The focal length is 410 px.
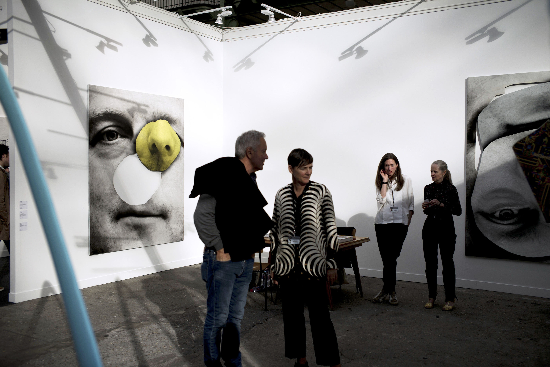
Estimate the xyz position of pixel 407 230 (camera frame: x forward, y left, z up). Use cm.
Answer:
(579, -189, -66)

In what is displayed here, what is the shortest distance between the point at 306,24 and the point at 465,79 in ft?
9.31

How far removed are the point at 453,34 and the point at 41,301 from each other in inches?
261

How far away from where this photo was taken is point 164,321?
4328mm

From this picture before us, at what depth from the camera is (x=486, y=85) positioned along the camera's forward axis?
5625 millimetres

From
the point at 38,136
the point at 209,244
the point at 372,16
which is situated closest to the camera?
the point at 209,244

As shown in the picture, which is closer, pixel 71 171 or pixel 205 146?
pixel 71 171

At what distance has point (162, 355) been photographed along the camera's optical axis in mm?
3488

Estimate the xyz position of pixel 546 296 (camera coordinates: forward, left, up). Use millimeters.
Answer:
(5227, -3485, -1454)

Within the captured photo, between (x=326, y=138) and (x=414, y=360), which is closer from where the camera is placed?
(x=414, y=360)

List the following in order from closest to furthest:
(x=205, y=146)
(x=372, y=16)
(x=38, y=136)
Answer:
(x=38, y=136) → (x=372, y=16) → (x=205, y=146)

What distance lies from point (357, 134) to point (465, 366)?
4077 millimetres

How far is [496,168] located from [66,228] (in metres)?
5.87

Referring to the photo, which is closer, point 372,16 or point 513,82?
point 513,82

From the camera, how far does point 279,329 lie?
4.12m

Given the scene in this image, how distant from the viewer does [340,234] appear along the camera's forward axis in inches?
223

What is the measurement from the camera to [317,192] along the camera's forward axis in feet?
9.53

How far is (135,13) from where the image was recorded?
643 cm

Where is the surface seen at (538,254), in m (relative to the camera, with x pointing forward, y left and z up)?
(5.27, -3.41, -0.91)

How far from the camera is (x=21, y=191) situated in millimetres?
5008

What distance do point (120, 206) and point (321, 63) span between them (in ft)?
13.3

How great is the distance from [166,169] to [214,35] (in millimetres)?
2934

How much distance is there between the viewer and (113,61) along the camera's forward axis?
6.09 m
